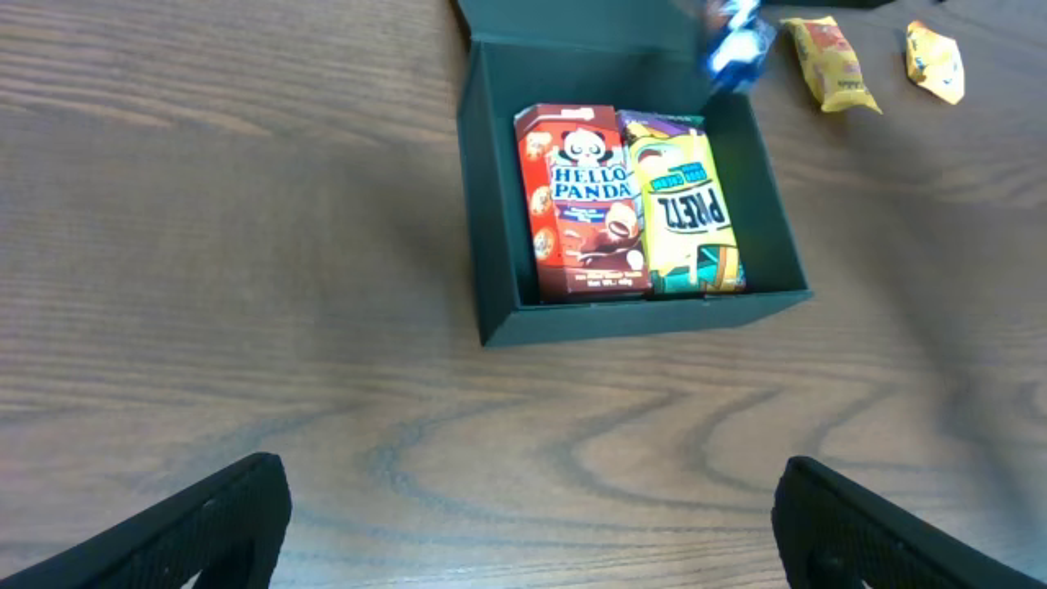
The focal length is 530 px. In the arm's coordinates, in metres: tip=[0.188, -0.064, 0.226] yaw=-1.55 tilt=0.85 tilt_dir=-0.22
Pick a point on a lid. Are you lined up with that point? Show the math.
Lid: at (648, 25)
Going straight down, the gripper lands at: (416, 490)
Error right in the picture ≈ 0.139 m
Error up in the picture ≈ 0.334 m
Picture right, in the arm's axes = (cos(yaw), sin(yaw)) = (cos(-1.55), sin(-1.55)) = (0.021, -1.000)
Picture up, in the arm's axes = (-sin(yaw), cos(yaw)) = (1.000, 0.021)
Move = error right · picture right + error up · picture up = 0.139 · (0.021, -1.000) + 0.334 · (1.000, 0.021) = (0.337, -0.132) m
Goal = tip + move = (0.188, -0.064) + (0.337, -0.132) = (0.525, -0.196) m
Distance to move = √(0.337² + (-0.132)²) = 0.362 m
Lined up (within 0.02 m)? 0.362 ≥ 0.02, so no
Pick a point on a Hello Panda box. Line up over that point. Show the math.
Hello Panda box: at (579, 185)
Going straight down, the gripper lands at: (416, 490)
Error right in the picture ≈ 0.087 m
Error up in the picture ≈ 0.192 m
Picture right, in the arm's axes = (cos(yaw), sin(yaw)) = (cos(-1.55), sin(-1.55)) = (0.021, -1.000)
Picture up, in the arm's axes = (-sin(yaw), cos(yaw)) = (1.000, 0.021)
Move = error right · picture right + error up · picture up = 0.087 · (0.021, -1.000) + 0.192 · (1.000, 0.021) = (0.194, -0.083) m
Goal = tip + move = (0.188, -0.064) + (0.194, -0.083) = (0.382, -0.147) m
Distance to move = √(0.194² + (-0.083)²) = 0.211 m
Lined up already (within 0.02 m)? 0.211 ≥ 0.02, so no
